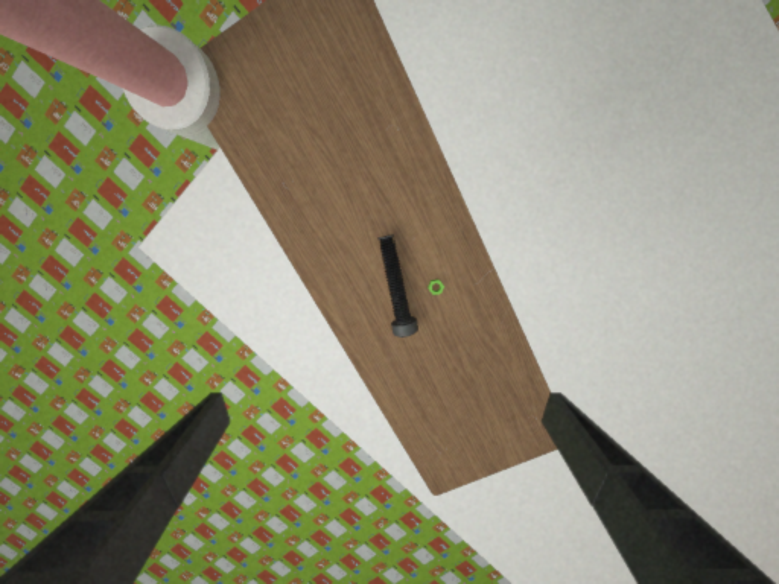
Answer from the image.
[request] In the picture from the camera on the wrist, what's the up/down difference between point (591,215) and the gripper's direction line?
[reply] In the tool frame, the up-or-down offset from the tool line to point (591,215) is 2.2 centimetres up.
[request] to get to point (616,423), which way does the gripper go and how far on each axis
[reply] The move that takes the tool tip to point (616,423), in its own frame, is 30.3 centimetres right, 24.0 centimetres down and 20.2 centimetres forward.
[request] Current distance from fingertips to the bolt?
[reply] The separation between the fingertips and the bolt measures 23.1 centimetres.
